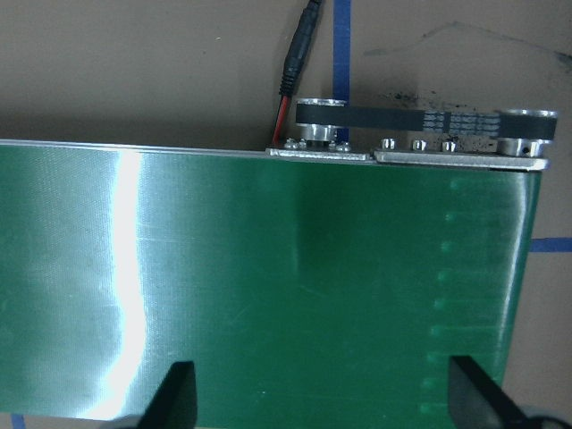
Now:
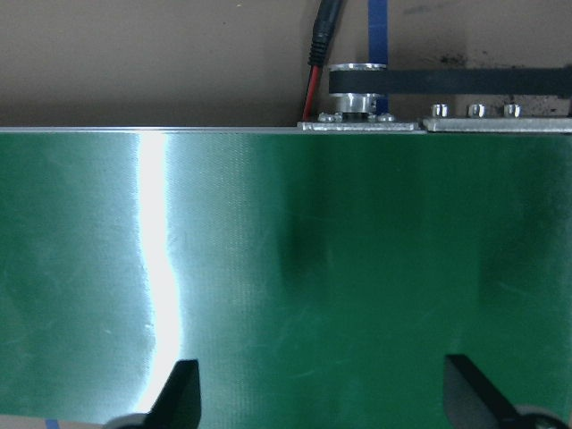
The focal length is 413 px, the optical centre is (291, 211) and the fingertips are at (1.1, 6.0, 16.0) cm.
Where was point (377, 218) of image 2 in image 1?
[332, 235]
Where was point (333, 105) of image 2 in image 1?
[299, 133]
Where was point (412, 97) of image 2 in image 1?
[368, 129]
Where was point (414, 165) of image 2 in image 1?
[364, 191]
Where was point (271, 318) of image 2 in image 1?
[238, 321]
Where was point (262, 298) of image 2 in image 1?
[230, 302]
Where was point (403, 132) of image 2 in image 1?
[356, 162]
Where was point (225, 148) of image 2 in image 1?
[198, 168]
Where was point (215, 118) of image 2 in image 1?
[191, 138]
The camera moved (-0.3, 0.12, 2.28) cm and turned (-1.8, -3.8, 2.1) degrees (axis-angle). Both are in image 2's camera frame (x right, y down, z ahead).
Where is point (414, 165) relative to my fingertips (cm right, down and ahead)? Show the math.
Same point in image 1: (364, 191)
Lens distortion: small
Corrected for the turn = (364, 191) rotated by (1.8, 3.8, -2.1) degrees = (392, 174)
Disparity in x = 392 − 414 = -22 px
Pixels from centre = 392 − 291 = 101 px
Depth = (focal length × move right − pixels from centre × move ahead) ÷ disparity = (413 × (-0.3) − 101 × 2.28) ÷ (-22) = (-123.9 − 230.28) ÷ (-22) = -354.18 ÷ (-22) = 16.1 cm
Right of the camera = (x − centre x) × depth ÷ focal length = (414 − 291) × 16.1 ÷ 413 = 4.8 cm
Down from the camera = (y − centre y) × depth ÷ focal length = (165 − 211) × 16.1 ÷ 413 = -1.8 cm
From the fingertips = (right, down, depth) − fingertips = (4.8, -1.8, 16.1) − (1.1, 6.0, 16.0) = (3.7, -7.8, 0.1) cm
Between the fingers? no
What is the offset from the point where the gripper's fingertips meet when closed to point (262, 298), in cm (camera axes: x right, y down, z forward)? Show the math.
Same point in image 1: (230, 302)
Lens distortion: small
Corrected for the turn = (230, 302) rotated by (1.8, 3.8, -2.1) degrees = (261, 290)
Disparity in y = 290 − 298 = -8 px, too small to triangulate
Estimated depth ≈ 19.2 cm
Right of the camera = (x − centre x) × depth ÷ focal length = (262 − 291) × 19.2 ÷ 413 = -1.3 cm
Down from the camera = (y − centre y) × depth ÷ focal length = (298 − 211) × 19.2 ÷ 413 = 4.0 cm
From the fingertips = (right, down, depth) − fingertips = (-1.3, 4.0, 19.2) − (1.1, 6.0, 16.0) = (-2.4, -2.0, 3.2) cm
Between the fingers? no
